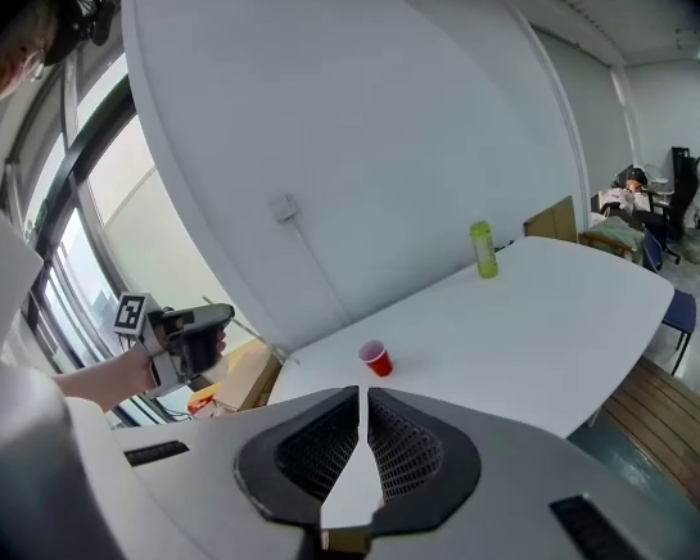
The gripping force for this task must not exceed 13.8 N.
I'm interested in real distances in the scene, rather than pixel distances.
<question>Between point (495,338) and point (396,418), what's the distance?</question>
<answer>17 inches</answer>
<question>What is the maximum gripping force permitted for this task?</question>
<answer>13.8 N</answer>
<question>Of point (212,159) and point (495,338), which lies nearer to the camera?</question>
<answer>Point (495,338), by the look of it.</answer>
<question>How far is the spot at (375,360) from where the picture was taken?</question>
<answer>The spot at (375,360) sits about 16 inches away.</answer>
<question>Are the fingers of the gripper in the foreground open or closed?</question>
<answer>The gripper is nearly closed, with only a narrow gap between its fingertips.</answer>
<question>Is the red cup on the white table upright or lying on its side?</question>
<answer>Upright</answer>
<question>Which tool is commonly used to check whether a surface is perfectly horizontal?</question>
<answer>A spirit level</answer>
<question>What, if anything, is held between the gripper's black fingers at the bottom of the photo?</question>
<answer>Nothing</answer>
<question>Give an estimate of the distance between point (465,314) and the spot at (375,360).</question>
<answer>Roughly 11 inches.</answer>
